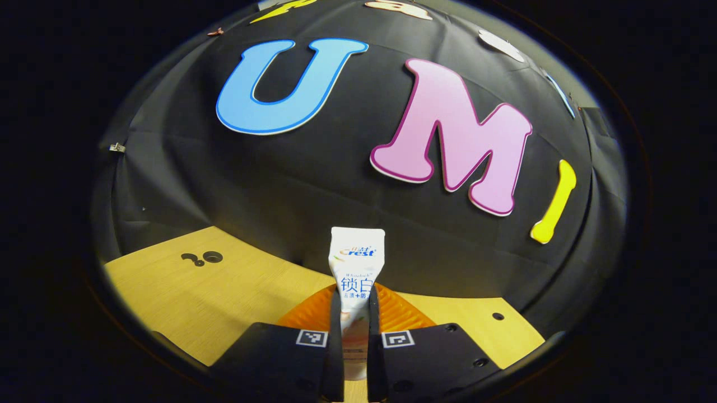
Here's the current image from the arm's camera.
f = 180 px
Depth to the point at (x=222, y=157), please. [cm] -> Roughly 32.7 cm from the viewpoint.
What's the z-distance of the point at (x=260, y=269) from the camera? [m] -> I'd say 0.377 m.
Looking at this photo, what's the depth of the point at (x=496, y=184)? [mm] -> About 295 mm.
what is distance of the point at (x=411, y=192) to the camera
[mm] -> Around 321 mm.
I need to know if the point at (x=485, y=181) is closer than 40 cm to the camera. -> Yes.
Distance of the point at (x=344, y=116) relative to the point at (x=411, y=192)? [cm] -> I get 19.8 cm.
